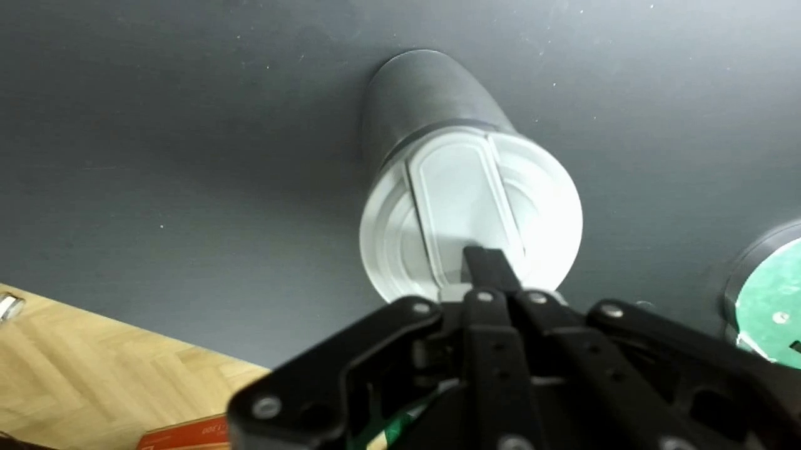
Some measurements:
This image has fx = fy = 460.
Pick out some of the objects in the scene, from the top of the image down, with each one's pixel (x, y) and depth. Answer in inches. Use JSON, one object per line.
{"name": "gray tumbler with white lid", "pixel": [451, 172], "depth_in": 7.2}
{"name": "green round lid container", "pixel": [763, 294], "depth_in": 18.7}
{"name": "silver metal object", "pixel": [11, 305], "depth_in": 50.1}

